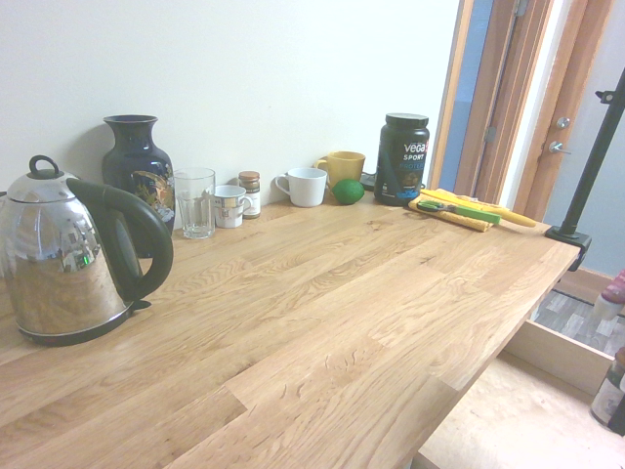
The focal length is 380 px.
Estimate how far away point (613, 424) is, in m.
0.470
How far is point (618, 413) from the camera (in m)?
0.460
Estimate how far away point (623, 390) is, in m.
0.390
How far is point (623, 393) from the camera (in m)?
0.391
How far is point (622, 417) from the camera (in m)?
0.458
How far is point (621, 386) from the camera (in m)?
0.391
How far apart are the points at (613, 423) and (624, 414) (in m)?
0.023
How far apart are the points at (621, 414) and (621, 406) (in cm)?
1.2
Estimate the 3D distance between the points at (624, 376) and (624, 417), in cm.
11.6
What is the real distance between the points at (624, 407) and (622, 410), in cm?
0.6
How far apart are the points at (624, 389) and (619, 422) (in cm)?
11.6
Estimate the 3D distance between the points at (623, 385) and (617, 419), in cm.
11.6
